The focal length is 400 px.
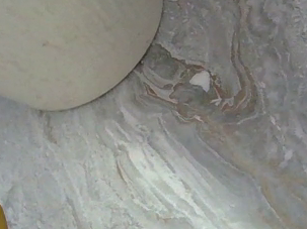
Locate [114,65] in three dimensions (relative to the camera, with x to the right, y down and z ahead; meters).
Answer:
(-0.036, -0.047, 0.375)

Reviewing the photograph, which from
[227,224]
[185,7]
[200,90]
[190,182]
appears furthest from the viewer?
[185,7]

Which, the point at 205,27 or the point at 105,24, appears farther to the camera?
the point at 205,27

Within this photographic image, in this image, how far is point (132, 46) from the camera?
376mm

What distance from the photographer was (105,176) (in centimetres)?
37.7

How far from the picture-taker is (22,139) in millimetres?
434

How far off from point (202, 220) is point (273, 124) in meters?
0.097

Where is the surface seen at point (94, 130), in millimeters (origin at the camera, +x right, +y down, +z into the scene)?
(-58, 15, 399)

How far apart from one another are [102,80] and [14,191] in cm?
14.6

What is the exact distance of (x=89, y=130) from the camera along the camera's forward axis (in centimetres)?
40.2

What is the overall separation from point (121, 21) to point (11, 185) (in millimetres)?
208

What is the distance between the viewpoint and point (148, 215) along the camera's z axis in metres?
0.347

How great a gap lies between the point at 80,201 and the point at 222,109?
15.6 centimetres

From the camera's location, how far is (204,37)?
381mm

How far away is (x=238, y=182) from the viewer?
32.3 centimetres

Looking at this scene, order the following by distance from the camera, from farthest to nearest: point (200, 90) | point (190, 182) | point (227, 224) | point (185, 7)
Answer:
1. point (185, 7)
2. point (200, 90)
3. point (190, 182)
4. point (227, 224)

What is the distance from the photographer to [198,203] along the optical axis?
0.332 metres

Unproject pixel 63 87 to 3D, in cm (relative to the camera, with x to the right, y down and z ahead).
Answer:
(-8.2, -2.5, 36.5)

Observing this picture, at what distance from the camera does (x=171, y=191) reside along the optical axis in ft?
1.131

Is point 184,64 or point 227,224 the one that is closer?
point 227,224

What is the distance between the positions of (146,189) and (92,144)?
0.248 ft

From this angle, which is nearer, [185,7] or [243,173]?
[243,173]

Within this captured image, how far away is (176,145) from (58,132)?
0.134 metres
